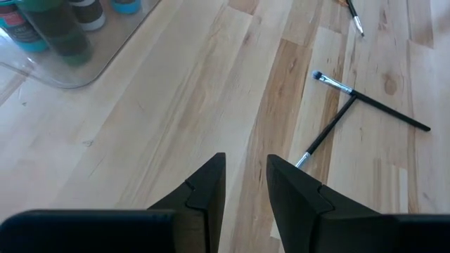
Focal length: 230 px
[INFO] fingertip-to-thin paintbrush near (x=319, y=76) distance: 20.9 cm.
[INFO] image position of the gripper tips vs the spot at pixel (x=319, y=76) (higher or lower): Lower.
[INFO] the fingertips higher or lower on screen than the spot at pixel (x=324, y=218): Higher.
